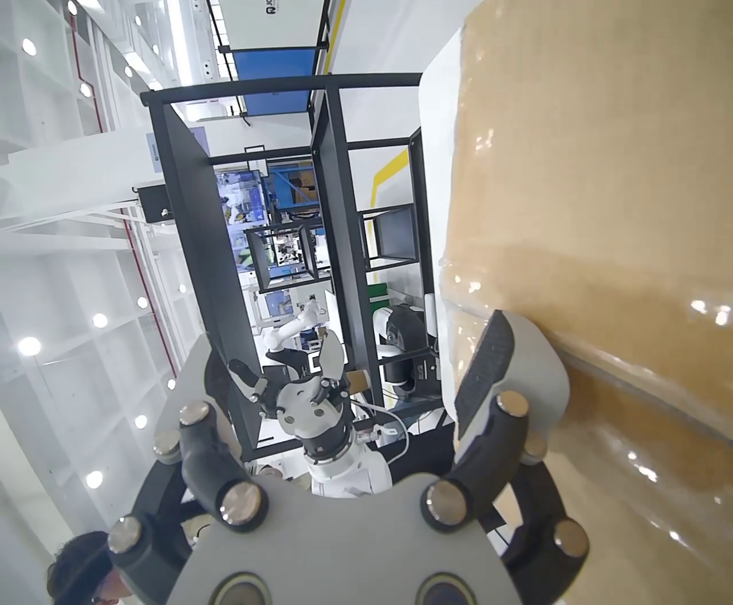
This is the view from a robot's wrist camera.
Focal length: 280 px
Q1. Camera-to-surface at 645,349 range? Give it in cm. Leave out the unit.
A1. 6.2

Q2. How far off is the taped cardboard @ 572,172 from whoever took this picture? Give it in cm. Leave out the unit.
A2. 7.2

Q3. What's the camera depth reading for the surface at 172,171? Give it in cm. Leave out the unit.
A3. 49.0

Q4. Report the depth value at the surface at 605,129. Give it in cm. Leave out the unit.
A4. 6.1

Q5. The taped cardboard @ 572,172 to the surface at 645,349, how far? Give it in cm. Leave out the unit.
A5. 4.9

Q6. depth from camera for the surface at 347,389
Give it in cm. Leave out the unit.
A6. 30.2

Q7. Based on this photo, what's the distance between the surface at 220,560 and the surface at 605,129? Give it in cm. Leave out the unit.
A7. 12.4

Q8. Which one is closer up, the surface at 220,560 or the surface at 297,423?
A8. surface at 220,560

